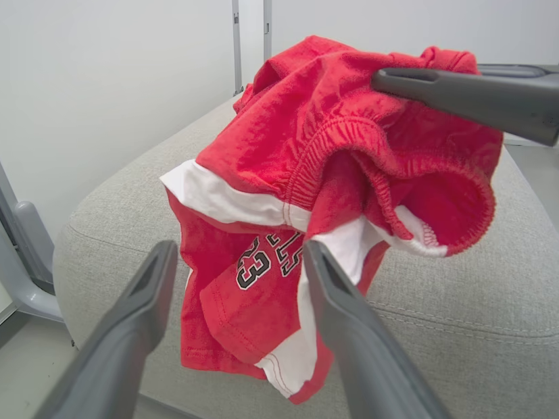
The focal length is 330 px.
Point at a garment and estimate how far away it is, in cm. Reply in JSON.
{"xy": [338, 165], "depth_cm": 16.5}
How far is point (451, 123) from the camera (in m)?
0.16
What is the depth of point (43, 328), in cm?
66.5
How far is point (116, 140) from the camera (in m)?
0.81
